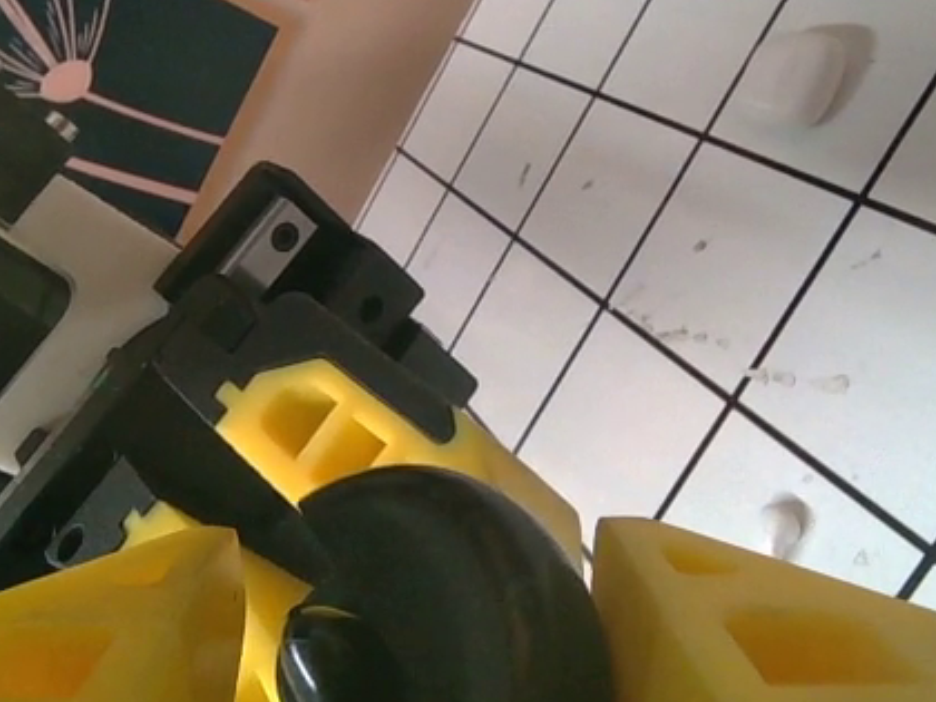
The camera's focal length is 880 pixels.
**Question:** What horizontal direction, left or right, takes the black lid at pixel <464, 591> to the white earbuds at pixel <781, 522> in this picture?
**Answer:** Right.

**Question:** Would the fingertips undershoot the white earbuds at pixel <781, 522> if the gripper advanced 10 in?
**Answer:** No.

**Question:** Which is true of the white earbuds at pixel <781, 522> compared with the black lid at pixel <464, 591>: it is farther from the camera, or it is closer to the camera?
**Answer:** Farther.

